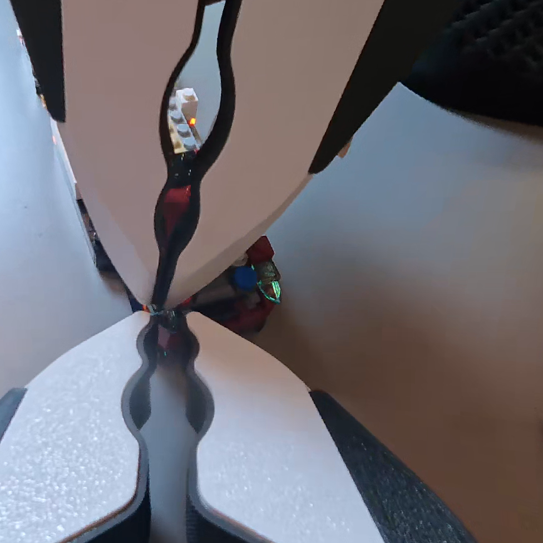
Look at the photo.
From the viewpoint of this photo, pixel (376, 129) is 268 millimetres away.
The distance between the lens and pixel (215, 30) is 272 millimetres.
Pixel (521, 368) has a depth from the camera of 213 millimetres.
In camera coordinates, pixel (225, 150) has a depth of 108 millimetres.
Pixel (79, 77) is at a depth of 95 millimetres.
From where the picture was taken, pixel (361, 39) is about 105 millimetres away.
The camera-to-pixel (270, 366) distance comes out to 103 millimetres.
